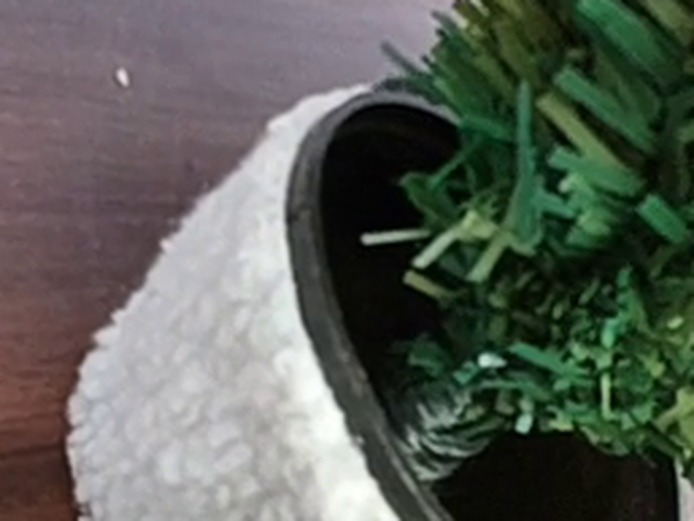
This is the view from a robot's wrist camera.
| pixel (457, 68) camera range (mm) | 106 |
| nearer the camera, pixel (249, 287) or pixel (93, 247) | pixel (249, 287) |
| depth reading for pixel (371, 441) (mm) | 104 |
